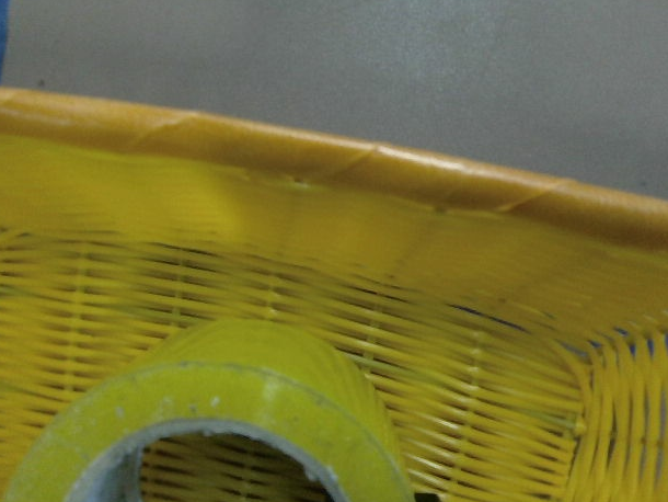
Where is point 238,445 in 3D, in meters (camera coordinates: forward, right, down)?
(0.182, -0.034, 0.070)

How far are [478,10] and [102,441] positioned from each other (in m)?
0.182

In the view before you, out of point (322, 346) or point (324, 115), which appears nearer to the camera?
point (322, 346)

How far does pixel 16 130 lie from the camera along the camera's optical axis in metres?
0.124

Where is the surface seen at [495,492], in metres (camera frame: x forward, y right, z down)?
(0.178, 0.057, 0.085)

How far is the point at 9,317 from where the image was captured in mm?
181

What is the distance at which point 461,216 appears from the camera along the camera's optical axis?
12.5 cm

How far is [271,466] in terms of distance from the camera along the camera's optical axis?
7.16 inches

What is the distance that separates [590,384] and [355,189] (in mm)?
113

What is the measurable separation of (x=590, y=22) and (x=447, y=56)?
0.177ft

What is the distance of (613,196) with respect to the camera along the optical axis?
11.6 centimetres

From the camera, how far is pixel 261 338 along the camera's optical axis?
130 mm

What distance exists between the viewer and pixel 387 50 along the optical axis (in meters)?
0.187

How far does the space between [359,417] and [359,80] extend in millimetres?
125

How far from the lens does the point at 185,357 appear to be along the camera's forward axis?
110mm

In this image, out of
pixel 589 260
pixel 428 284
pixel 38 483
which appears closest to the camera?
pixel 38 483

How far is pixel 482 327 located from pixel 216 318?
9.4 centimetres

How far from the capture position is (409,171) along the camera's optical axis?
4.62 inches

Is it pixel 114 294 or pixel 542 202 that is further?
pixel 114 294

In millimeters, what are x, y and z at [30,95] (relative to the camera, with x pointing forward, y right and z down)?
(121, -72, -37)

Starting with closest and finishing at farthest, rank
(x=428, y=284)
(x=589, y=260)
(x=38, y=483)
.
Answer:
1. (x=38, y=483)
2. (x=589, y=260)
3. (x=428, y=284)

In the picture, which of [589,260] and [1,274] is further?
[1,274]

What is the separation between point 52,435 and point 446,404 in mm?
123
